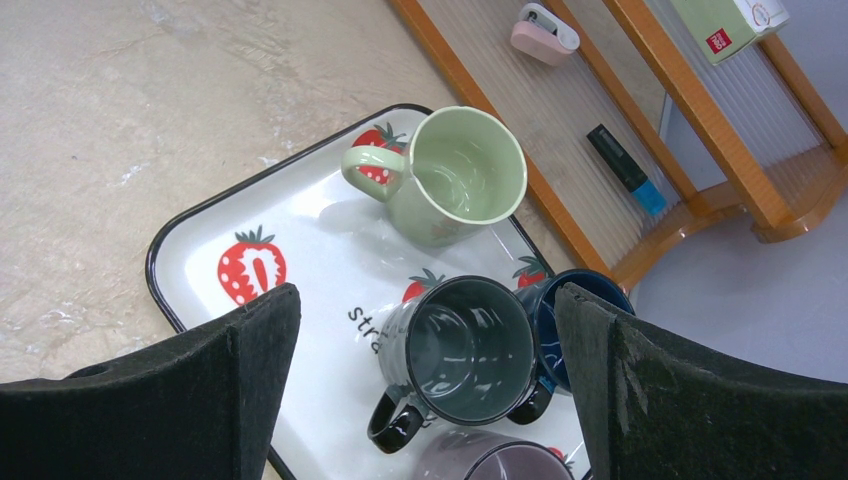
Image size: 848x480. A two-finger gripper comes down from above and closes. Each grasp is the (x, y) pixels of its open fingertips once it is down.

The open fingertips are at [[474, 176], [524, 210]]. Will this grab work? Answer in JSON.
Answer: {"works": true}

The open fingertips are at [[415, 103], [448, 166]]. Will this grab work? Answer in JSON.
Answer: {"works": true}

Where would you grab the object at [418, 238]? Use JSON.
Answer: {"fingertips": [[403, 131], [443, 248]]}

